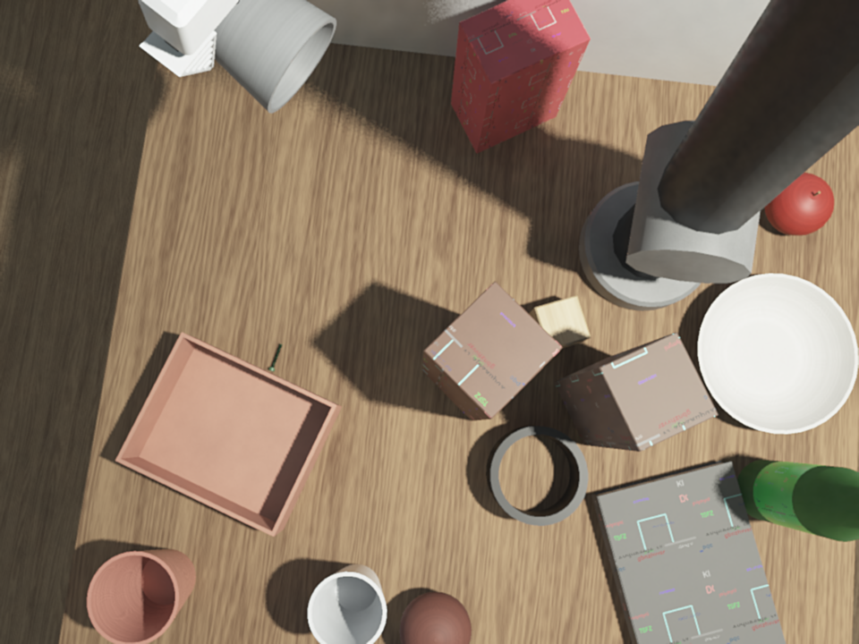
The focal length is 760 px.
Query: Which of these is closer to the viewer: the box at (x=636, y=396) or the cup at (x=348, y=607)?
Result: the box
Query: what's the real distance the box at (x=636, y=396) to the tray at (x=229, y=434)
Roughly is fine.
Result: 16 in
Query: How far does the tray at (x=229, y=434) lie from the point of view of this shot? Roughly is fine.
Result: 30 in
Query: If I drew a straight line from the cup at (x=348, y=607) to point (x=686, y=434), how long would it be? Roughly is fine.
Result: 15 in
Query: How far does point (x=189, y=441) lie from the point of view of this shot? Roughly is fine.
Result: 30 in
Query: What's the camera's distance to point (x=140, y=253)? Roughly is fine.
Result: 31 in
